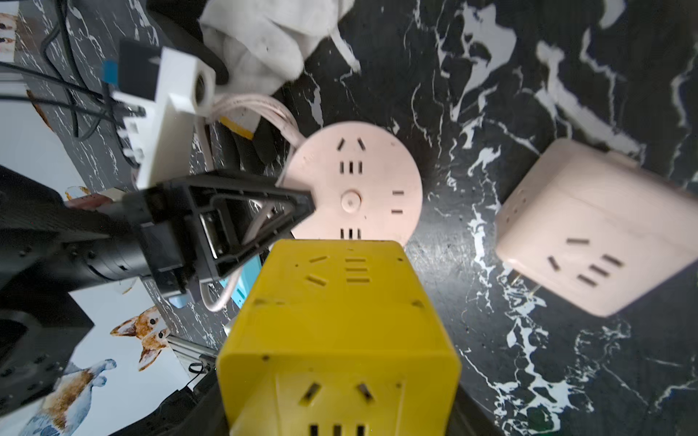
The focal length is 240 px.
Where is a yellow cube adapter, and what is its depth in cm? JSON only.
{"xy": [350, 298], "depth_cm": 7.5}
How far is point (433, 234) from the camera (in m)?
0.204
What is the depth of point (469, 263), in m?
0.198
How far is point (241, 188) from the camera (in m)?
0.153
